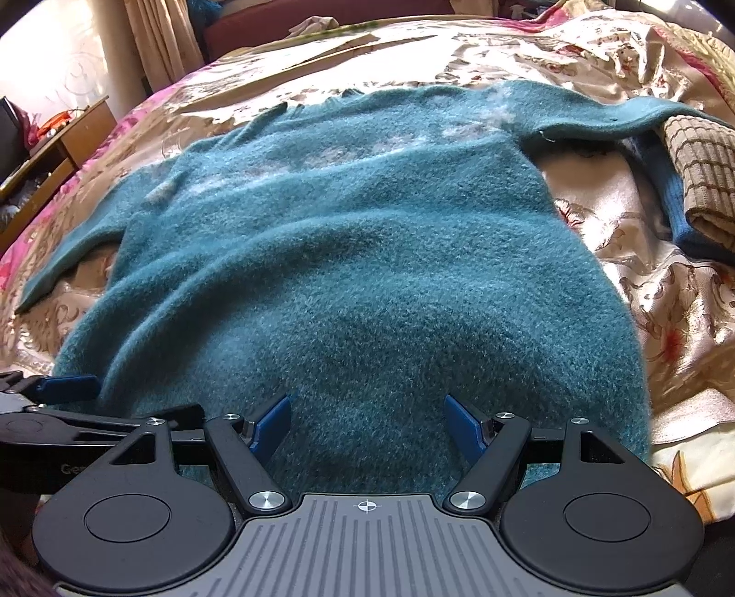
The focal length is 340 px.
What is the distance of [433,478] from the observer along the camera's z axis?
14.4 cm

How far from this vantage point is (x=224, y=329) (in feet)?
0.649

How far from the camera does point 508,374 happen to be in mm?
151

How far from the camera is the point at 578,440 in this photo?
2.81 inches

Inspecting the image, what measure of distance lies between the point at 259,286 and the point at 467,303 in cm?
12.5

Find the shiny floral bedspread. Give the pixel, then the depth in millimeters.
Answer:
(483,50), 526 millimeters

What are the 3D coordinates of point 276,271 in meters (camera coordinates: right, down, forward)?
(-0.059, -0.029, 0.210)

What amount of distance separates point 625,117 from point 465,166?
23.1 cm

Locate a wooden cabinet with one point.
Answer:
(60, 142)

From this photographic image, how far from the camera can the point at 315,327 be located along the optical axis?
0.603 feet

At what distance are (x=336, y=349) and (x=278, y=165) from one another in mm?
257

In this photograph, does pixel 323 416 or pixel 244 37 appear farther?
pixel 244 37

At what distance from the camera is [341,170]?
0.294 m

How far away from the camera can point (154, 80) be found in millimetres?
1577

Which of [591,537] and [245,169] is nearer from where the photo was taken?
[591,537]

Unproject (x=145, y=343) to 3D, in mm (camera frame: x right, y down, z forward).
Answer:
(-153, 17, 198)

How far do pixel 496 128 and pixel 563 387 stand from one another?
261mm

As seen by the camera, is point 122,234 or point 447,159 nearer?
point 447,159

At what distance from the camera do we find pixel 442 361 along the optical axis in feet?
0.536
